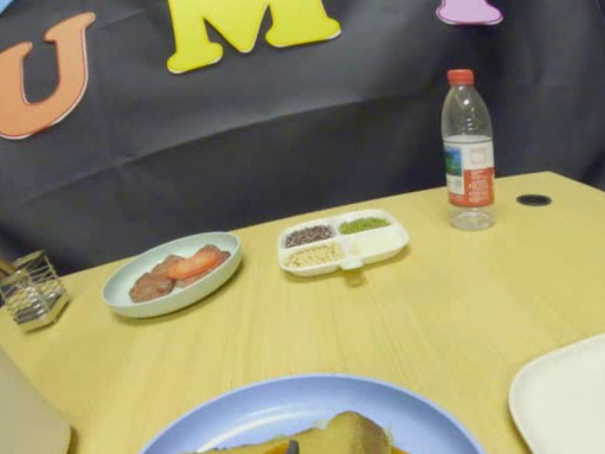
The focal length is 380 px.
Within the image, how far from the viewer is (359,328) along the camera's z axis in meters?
0.32

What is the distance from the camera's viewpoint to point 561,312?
0.882ft

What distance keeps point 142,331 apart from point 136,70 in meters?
0.61

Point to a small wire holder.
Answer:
(32,286)

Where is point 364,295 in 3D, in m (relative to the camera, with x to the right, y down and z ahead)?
(0.062, 0.079, 0.377)

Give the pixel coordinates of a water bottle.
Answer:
(468, 152)

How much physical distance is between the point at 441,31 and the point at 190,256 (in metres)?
0.74

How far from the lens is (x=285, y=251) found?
1.633 feet

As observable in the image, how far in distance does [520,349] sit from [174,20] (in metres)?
0.87

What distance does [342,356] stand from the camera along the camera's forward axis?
0.943ft

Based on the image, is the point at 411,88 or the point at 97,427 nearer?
the point at 97,427

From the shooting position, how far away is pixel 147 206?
0.75m

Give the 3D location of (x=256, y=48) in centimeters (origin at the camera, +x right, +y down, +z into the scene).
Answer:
(-10.4, -42.4, 69.7)

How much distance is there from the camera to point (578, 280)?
30.9 centimetres

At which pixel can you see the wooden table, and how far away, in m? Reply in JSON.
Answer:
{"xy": [431, 312], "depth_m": 0.321}

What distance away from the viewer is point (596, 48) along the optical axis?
64.0 cm

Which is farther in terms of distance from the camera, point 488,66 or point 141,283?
point 488,66

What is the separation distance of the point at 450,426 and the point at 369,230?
0.36 m

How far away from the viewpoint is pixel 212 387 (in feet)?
0.92

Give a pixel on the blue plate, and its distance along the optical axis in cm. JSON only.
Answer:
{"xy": [242, 409], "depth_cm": 22.5}
